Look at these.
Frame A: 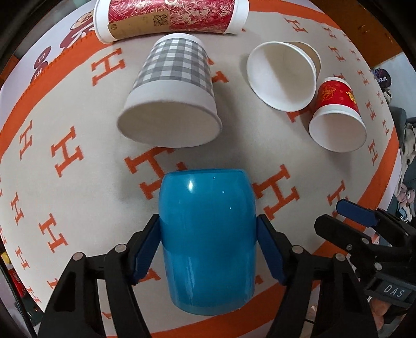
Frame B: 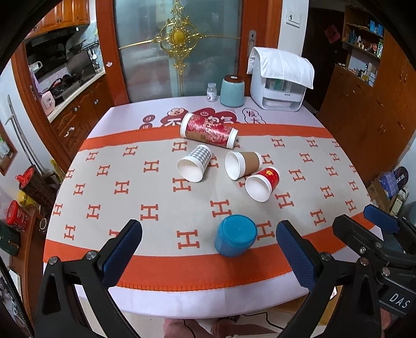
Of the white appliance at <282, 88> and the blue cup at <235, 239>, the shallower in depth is the blue cup.
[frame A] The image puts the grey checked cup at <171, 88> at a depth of 0.077 m.
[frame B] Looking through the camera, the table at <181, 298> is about 0.250 m away.
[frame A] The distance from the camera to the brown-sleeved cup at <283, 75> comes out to 0.130 m.
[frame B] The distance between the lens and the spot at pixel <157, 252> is 0.310 m.
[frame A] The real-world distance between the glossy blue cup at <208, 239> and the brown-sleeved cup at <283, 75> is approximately 0.169 m.
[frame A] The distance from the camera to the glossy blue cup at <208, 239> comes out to 0.090 m.
